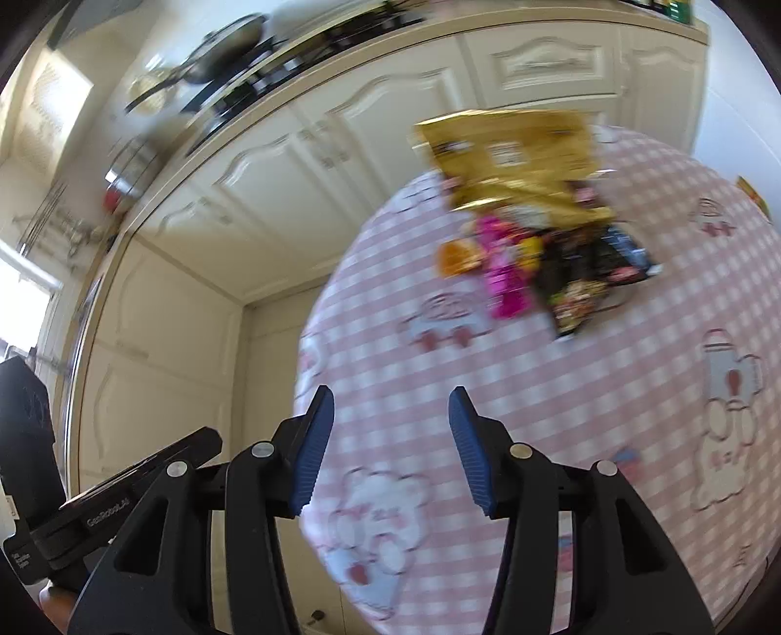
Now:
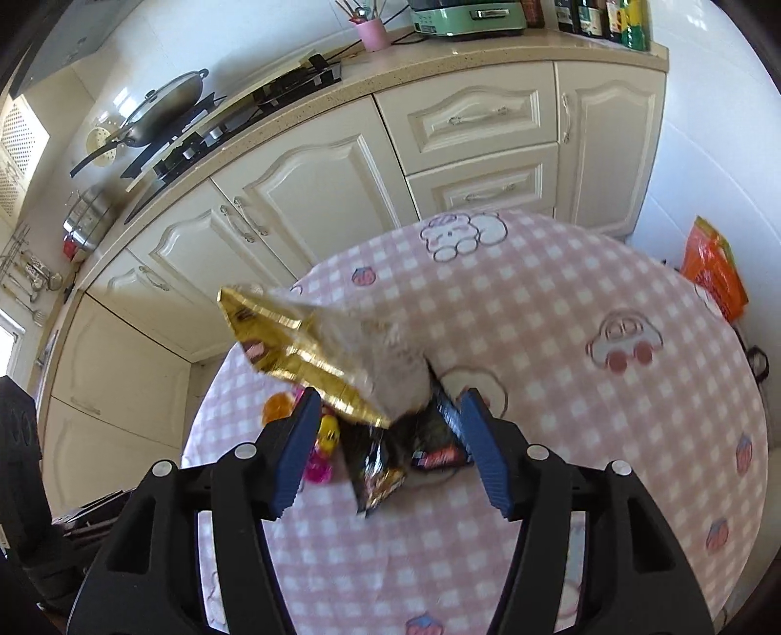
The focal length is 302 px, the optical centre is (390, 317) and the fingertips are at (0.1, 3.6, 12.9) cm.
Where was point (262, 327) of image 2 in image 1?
[460, 161]
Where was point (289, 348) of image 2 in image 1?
[488, 179]
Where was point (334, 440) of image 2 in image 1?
[540, 259]
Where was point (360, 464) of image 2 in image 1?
[555, 289]
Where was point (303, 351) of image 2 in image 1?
[509, 179]
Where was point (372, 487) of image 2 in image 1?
[572, 308]
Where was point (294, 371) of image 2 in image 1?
[498, 196]
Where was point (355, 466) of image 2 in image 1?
[548, 292]
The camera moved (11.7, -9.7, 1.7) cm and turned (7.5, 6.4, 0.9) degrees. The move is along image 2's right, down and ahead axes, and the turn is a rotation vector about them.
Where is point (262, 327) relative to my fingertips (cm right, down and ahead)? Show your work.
In image 1: (460, 161)
Lens distortion: too large to triangulate
Estimated depth ≈ 19.9 cm
Right of the camera ≈ -9.0 cm
Down from the camera ≈ 0.7 cm
Offset = (right, down, depth) − fingertips = (-9.0, 0.7, 19.9) − (0.1, 3.6, 12.9) = (-9.1, -2.9, 7.0) cm
Between the fingers? no
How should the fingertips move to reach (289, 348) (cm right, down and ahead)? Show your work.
In image 1: (488, 179)
Lens distortion: too large to triangulate
Estimated depth ≈ 20.0 cm
Right of the camera ≈ -7.0 cm
Down from the camera ≈ 2.1 cm
Offset = (right, down, depth) − fingertips = (-7.0, 2.1, 20.0) − (0.1, 3.6, 12.9) = (-7.1, -1.5, 7.1) cm
Between the fingers? no
